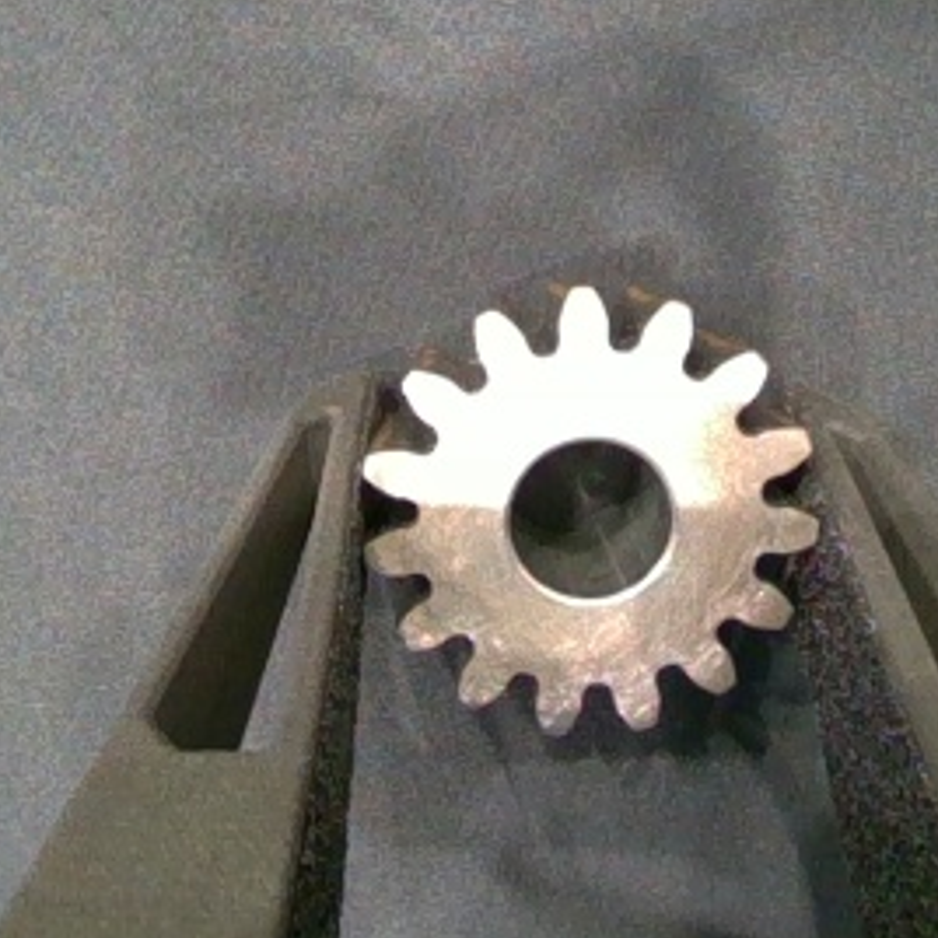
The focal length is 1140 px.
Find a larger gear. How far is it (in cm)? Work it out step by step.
Location: (596, 404)
Edge pixels: (572, 292), (604, 687)
Size in the image = sqrt((604 - 572)**2 + (687 - 292)**2) = 396 px
Physical size ~ 3.9 cm
Distance = focal length * physical size / size in the image = 1140 * 3.9 / 396 = 11.2 cm
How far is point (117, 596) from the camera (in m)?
0.128
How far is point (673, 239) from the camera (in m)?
0.121
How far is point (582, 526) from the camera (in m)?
0.119
